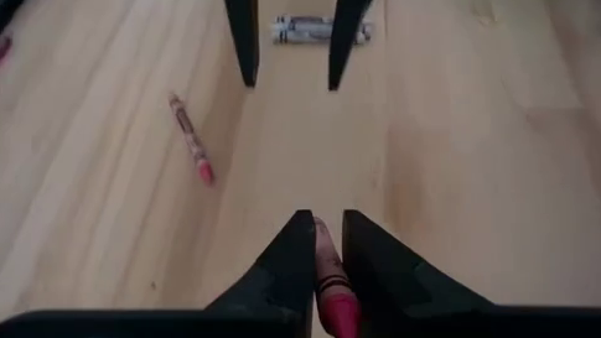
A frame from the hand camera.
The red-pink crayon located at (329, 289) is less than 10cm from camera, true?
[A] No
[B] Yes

[B]

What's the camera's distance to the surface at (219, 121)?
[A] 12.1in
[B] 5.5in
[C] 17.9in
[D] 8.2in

[A]

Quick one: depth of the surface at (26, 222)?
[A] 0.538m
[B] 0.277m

[B]

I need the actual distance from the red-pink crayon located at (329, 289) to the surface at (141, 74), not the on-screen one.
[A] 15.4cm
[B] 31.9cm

[B]

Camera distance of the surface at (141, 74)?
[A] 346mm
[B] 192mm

[A]

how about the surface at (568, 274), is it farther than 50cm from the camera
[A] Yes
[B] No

[B]

